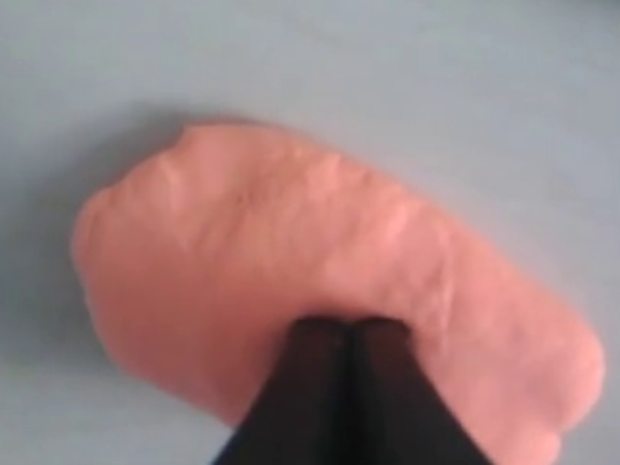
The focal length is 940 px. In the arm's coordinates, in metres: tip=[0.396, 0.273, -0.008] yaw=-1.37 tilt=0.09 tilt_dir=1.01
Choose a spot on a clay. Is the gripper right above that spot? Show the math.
Clay: at (247, 232)
Where the gripper would land: (354, 356)
Error right in the image ≈ -0.014 m
Error up in the image ≈ 0.020 m
Image right, in the arm's axes = (cos(yaw), sin(yaw)) = (cos(-1.37), sin(-1.37)) = (0.199, -0.980)
Image up, in the arm's axes = (-sin(yaw), cos(yaw)) = (0.980, 0.199)
Move = error right × image right + error up × image up = -0.014 × (0.199, -0.980) + 0.020 × (0.980, 0.199) = (0.017, 0.018) m
Goal = tip + move = (0.396, 0.273) + (0.017, 0.018) = (0.413, 0.291) m
Length of the move = √(0.017² + 0.018²) = 0.025 m
Lined up (within 0.02 m)? 0.025 ≥ 0.02, so no
